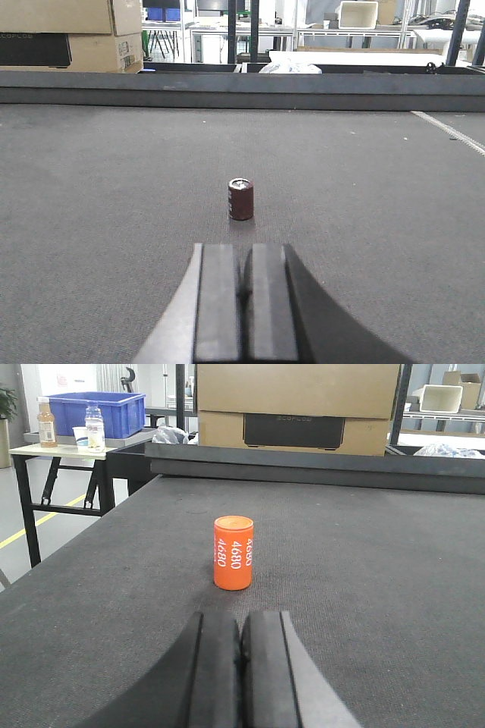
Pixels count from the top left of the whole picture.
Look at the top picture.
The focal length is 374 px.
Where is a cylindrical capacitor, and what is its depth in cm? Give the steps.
Location: (241, 198)
Endpoints: (240, 178), (240, 220)
Size in the image = 220 - 178 = 42 px
True size ≈ 4.8 cm
Depth = focal length × true size / size in the image = 374 × 4.8 / 42 = 42.7 cm
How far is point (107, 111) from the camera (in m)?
0.854
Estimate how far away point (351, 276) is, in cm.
34.7
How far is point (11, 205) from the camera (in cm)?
46.0
